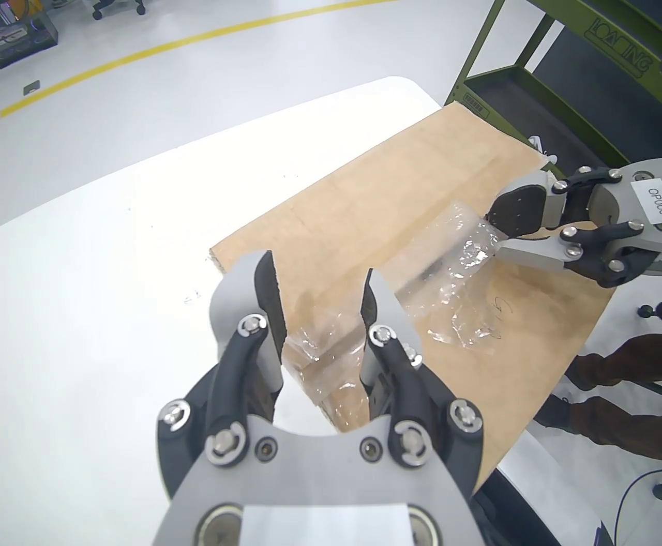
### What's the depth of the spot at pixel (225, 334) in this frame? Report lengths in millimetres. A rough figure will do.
95mm

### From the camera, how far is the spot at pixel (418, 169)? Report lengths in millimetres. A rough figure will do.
228mm

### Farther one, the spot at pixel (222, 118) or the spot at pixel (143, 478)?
the spot at pixel (222, 118)

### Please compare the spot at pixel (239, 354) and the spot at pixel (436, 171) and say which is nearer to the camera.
the spot at pixel (239, 354)

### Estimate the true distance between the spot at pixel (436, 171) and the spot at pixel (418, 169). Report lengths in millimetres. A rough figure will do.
17mm

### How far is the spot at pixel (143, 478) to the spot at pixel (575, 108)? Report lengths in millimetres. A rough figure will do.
1729mm

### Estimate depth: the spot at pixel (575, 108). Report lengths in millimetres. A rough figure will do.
935mm

